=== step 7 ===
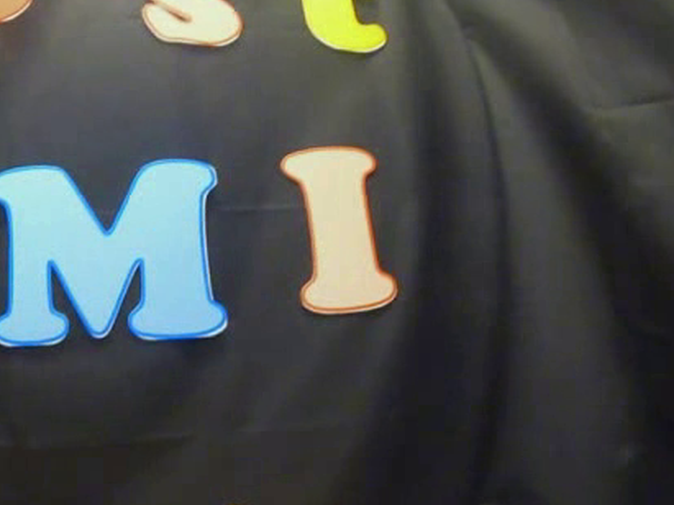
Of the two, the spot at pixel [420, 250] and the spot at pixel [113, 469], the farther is the spot at pixel [420, 250].
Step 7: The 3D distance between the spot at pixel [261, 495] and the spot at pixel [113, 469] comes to 234 mm.
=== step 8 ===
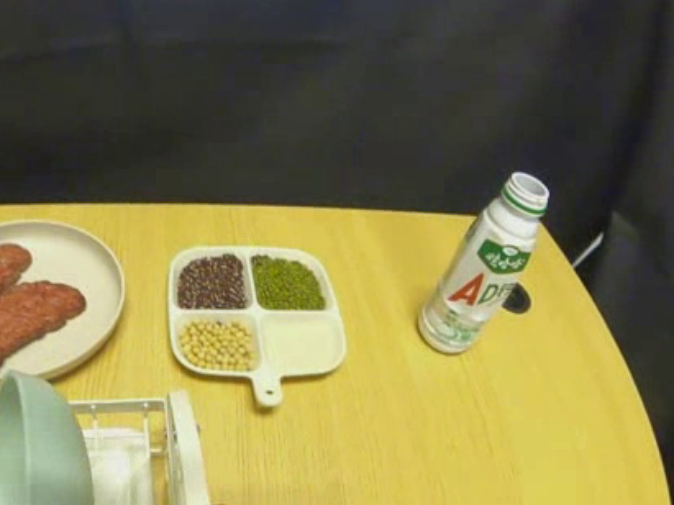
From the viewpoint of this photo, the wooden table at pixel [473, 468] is 415 mm away.
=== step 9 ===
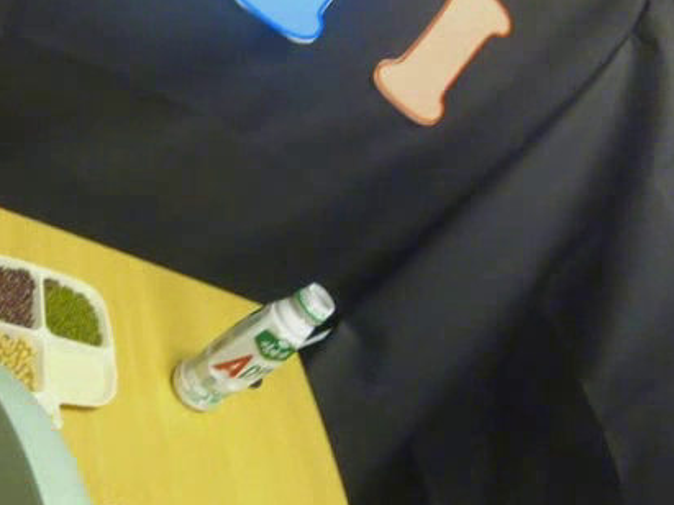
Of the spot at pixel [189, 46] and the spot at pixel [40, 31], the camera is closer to the spot at pixel [40, 31].
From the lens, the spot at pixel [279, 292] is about 997 mm away.
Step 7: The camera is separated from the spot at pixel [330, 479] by 787 mm.
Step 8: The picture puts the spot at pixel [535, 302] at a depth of 620 mm.
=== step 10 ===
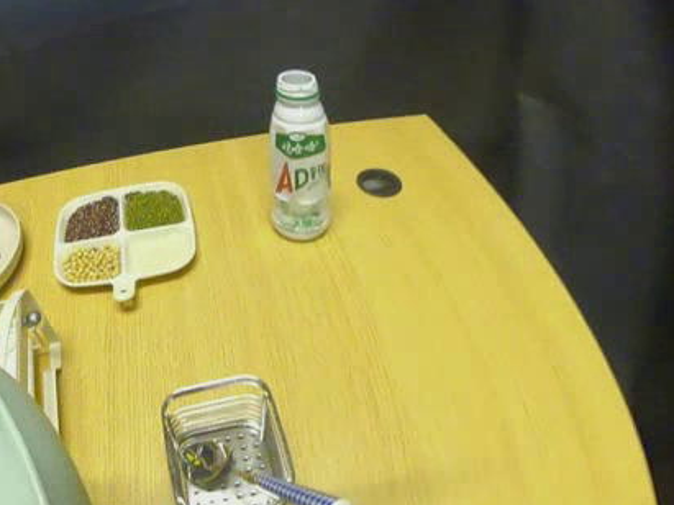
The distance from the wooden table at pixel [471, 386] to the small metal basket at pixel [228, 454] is 221 mm.
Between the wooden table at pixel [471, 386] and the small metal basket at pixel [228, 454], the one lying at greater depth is the wooden table.
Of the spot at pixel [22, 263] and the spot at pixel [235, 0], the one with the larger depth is the spot at pixel [235, 0].
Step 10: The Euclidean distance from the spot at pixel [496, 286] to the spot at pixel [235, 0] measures 525 mm.
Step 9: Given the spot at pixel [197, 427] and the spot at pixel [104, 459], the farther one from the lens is the spot at pixel [197, 427].
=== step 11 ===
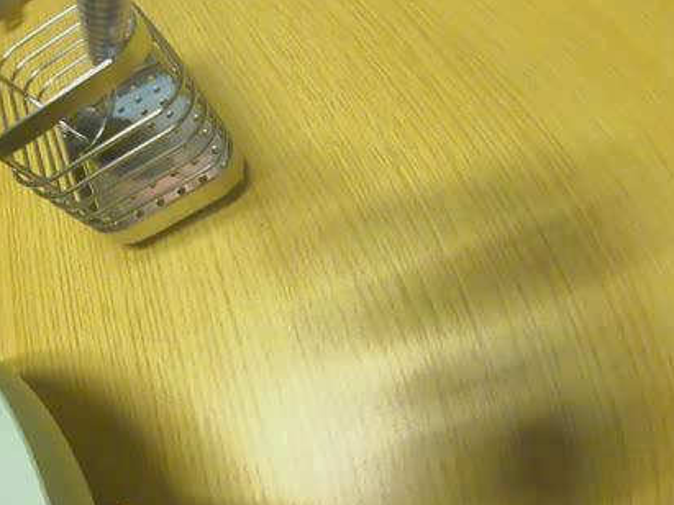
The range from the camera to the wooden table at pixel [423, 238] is 188 mm.
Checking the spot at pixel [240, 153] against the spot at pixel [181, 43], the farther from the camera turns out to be the spot at pixel [181, 43].
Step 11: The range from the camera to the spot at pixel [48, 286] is 218 mm.
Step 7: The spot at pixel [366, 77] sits 938 mm from the camera.
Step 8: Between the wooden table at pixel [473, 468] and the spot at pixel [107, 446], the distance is 300 mm.
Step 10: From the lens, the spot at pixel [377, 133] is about 779 mm away.
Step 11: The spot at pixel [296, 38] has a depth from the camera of 249 mm.
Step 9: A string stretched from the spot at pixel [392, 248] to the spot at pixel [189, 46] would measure 566 mm.
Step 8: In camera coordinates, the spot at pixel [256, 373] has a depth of 417 mm.
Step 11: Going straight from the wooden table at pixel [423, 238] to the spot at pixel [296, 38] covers 136 mm.
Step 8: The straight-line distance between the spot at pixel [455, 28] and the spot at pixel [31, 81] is 524 mm.
